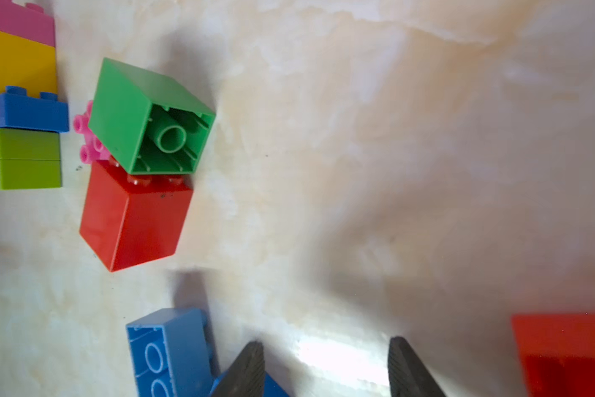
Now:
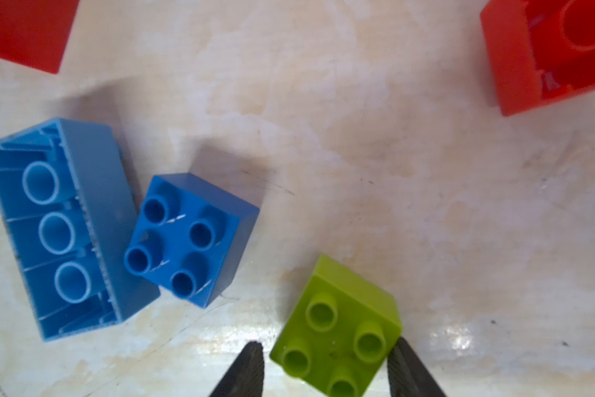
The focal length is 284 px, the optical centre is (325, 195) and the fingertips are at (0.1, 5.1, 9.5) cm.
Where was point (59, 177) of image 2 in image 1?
[162, 357]
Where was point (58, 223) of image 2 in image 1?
[160, 387]
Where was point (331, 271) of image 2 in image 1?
out of view
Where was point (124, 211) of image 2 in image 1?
[202, 380]
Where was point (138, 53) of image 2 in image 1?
[220, 253]
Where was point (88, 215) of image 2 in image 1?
[174, 391]
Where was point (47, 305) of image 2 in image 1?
out of view
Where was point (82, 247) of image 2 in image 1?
out of view
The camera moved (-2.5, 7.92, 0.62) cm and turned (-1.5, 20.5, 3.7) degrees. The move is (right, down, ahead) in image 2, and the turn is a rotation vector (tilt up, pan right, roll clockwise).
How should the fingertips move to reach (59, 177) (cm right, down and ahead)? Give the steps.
Match in image 1: (162, 357)
Lens distortion: small
Corrected for the turn = (162, 357) rotated by (1.5, -20.5, -3.7) degrees = (5, 418)
Shift in y = 418 − 177 = 241 px
Pixels from centre = 418 − 195 = 223 px
Depth = (focal length × move down − pixels from centre × move ahead) / shift = (284 × 7.92 − 223 × 0.62) / 241 = (2249.28 − 138.26) / 241 = 2111.02 / 241 = 8.8 cm
Right of the camera = (x − centre x) × depth / focal length = (59 − 325) × 8.8 / 284 = -8.2 cm
Down from the camera = (y − centre y) × depth / focal length = (177 − 195) × 8.8 / 284 = -0.6 cm
Offset = (right, down, depth) − fingertips = (-8.2, -0.6, 8.8) − (0.1, 5.1, 9.5) = (-8.3, -5.7, -0.7) cm
Between the fingers? no
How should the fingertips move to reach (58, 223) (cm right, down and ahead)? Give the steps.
Match in image 1: (160, 387)
Lens distortion: small
Corrected for the turn = (160, 387) rotated by (1.5, -20.5, -3.7) degrees = (5, 457)
Shift in y = 457 − 223 = 234 px
Pixels from centre = 457 − 195 = 262 px
Depth = (focal length × move down − pixels from centre × move ahead) / shift = (284 × 7.92 − 262 × 0.62) / 234 = (2249.28 − 162.44) / 234 = 2086.84 / 234 = 8.9 cm
Right of the camera = (x − centre x) × depth / focal length = (58 − 325) × 8.9 / 284 = -8.4 cm
Down from the camera = (y − centre y) × depth / focal length = (223 − 195) × 8.9 / 284 = 0.9 cm
Offset = (right, down, depth) − fingertips = (-8.4, 0.9, 8.9) − (0.1, 5.1, 9.5) = (-8.5, -4.2, -0.6) cm
Between the fingers? no
